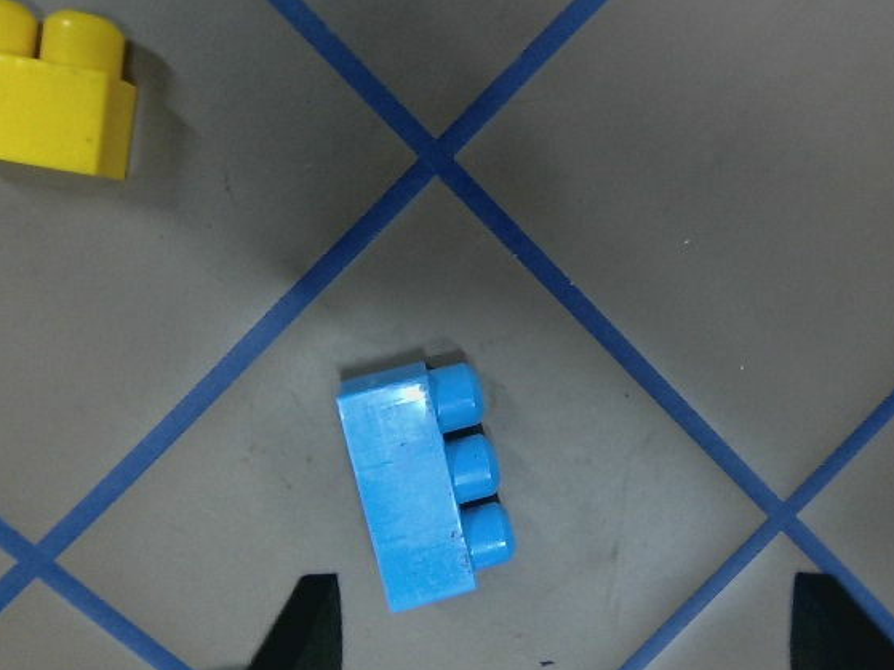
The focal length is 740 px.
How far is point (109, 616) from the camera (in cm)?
31.8
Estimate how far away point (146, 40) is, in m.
0.290
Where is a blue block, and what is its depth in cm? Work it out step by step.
Position in the image: (418, 470)
Endpoints: (362, 498), (496, 464)
Apparent size = sqrt((496 - 362)^2 + (498 - 464)^2) = 138 px
Real size ≈ 5.6 cm
Depth = focal length * real size / apparent size = 740 * 5.6 / 138 = 30.0 cm
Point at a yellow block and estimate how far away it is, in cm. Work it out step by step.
Position in the image: (66, 106)
Endpoints: (51, 167), (71, 11)
Apparent size = sqrt((71 - 51)^2 + (167 - 11)^2) = 157 px
Real size ≈ 5.6 cm
Depth = focal length * real size / apparent size = 740 * 5.6 / 157 = 26.4 cm
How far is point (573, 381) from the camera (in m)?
0.334
